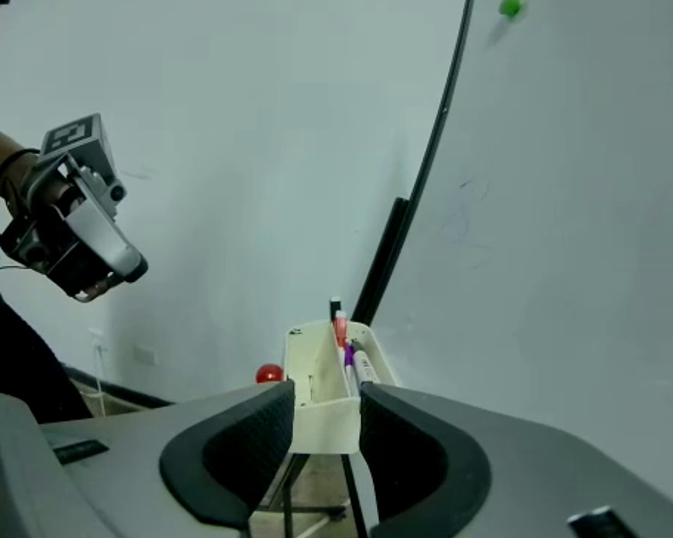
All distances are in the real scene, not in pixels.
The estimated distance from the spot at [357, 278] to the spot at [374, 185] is 304 millimetres.
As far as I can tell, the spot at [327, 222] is 665 millimetres from the camera.
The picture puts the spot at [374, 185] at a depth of 655 millimetres.
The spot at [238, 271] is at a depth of 662 millimetres.
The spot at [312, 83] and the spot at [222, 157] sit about 333 millimetres from each other.
